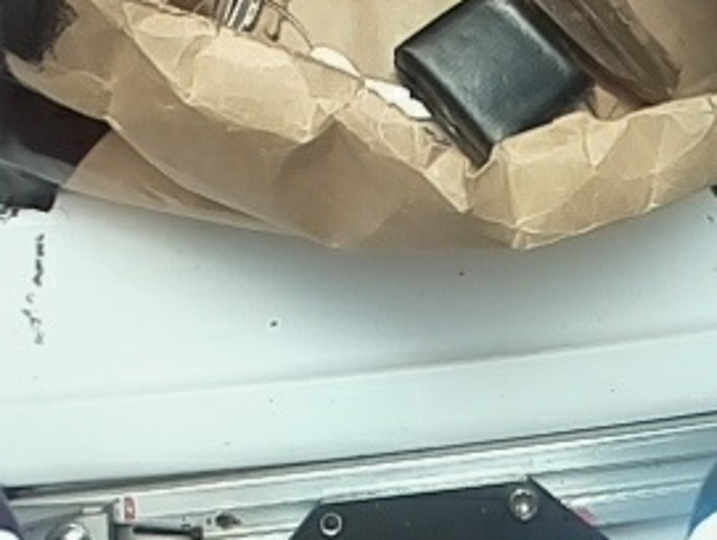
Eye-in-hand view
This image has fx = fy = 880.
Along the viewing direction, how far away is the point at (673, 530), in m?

0.297m

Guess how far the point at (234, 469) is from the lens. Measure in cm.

29.7cm

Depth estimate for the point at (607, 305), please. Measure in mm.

301mm

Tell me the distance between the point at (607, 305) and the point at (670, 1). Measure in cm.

11.1cm

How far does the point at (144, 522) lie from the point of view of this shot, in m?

0.293m

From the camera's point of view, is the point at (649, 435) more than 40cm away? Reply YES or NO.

NO

